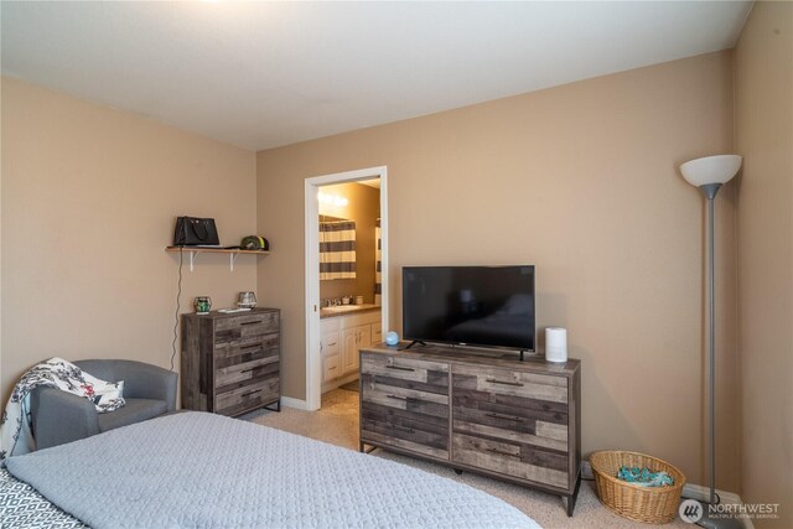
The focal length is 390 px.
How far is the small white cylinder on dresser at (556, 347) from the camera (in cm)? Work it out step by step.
Edges: (556, 326), (556, 363)
Real span: about 23.3 cm
Span in pixels = 363 - 326 = 37 px
Distance = focal length * real span / span in pixels = 390 * 23.3 / 37 = 245.6 cm
